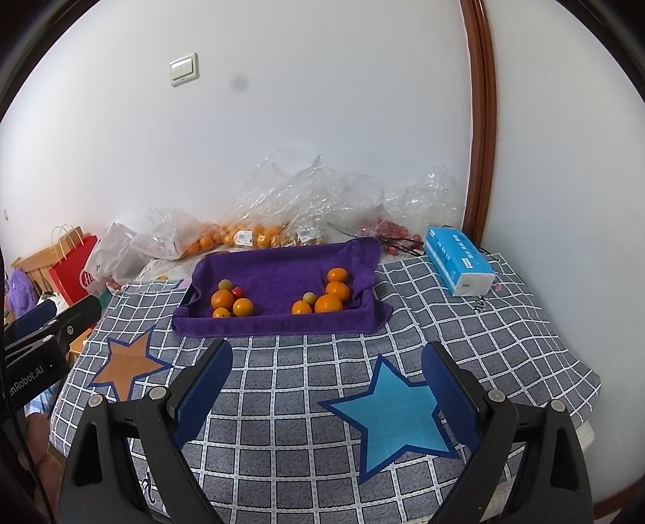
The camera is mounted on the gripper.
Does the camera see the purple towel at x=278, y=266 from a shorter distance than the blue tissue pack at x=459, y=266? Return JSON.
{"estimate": false}
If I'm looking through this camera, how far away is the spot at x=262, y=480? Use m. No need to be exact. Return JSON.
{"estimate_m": 0.19}
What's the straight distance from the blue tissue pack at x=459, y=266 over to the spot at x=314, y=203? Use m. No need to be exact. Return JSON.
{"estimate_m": 0.34}
